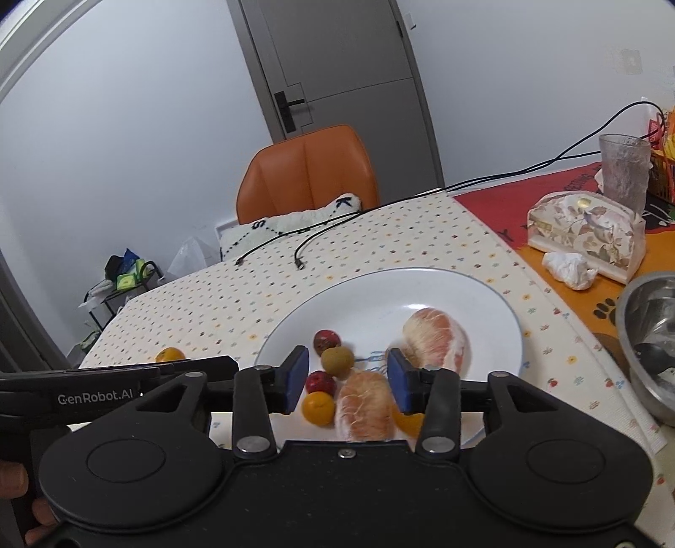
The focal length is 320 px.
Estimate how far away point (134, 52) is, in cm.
114.9
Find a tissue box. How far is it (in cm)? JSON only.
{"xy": [585, 227], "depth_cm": 25.3}
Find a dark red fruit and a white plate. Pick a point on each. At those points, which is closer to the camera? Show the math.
Dark red fruit: pixel (326, 341), depth ~ 26.4 cm
White plate: pixel (422, 276), depth ~ 29.1 cm
Comparison: 26.4 < 29.1
Answer: dark red fruit
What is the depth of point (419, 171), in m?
1.759
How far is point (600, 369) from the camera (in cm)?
17.1
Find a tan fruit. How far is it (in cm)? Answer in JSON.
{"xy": [338, 360], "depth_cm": 24.4}
